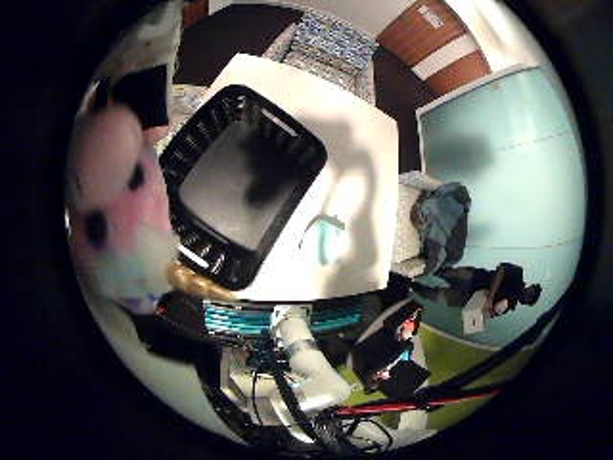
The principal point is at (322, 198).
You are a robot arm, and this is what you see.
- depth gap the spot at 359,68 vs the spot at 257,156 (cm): 65.3
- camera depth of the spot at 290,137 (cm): 33.9
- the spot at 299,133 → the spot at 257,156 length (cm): 14.5
